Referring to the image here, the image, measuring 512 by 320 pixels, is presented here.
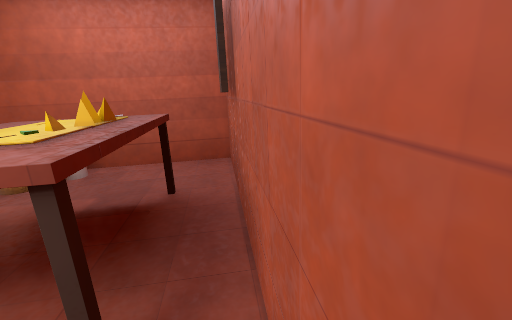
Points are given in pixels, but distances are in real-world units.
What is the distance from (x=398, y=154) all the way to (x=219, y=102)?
3529 mm

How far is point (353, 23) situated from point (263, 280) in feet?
3.634

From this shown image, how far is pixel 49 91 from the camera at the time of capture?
3224 mm

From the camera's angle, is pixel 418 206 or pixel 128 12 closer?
pixel 418 206

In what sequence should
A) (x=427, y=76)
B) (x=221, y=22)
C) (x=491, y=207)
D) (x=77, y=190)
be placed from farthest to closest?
1. (x=77, y=190)
2. (x=221, y=22)
3. (x=427, y=76)
4. (x=491, y=207)

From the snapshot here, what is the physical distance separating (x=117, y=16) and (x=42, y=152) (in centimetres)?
307.1

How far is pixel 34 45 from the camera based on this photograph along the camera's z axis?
10.092 ft

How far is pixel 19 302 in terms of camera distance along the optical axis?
4.034ft

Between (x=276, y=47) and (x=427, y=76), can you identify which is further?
(x=276, y=47)

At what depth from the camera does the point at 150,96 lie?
3420mm

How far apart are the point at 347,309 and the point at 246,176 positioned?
1.225 metres

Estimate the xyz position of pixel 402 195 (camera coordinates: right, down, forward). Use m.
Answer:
(0.118, 0.029, 0.203)

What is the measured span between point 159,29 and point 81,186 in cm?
214.4

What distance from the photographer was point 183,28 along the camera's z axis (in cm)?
327.4

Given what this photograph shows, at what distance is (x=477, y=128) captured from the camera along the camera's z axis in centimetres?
14.0

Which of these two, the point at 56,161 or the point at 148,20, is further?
the point at 148,20

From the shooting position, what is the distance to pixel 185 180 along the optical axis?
287.6 cm

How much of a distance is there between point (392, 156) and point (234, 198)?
2.168 m

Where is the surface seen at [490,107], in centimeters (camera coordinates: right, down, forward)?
(12.3, -2.8, 13.2)

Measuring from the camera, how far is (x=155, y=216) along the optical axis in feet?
6.714

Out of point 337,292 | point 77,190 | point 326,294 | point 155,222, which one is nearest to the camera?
point 337,292

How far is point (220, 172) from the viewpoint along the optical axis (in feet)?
10.199

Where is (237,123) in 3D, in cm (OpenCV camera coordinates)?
(-14.0, -27.5, 189.7)
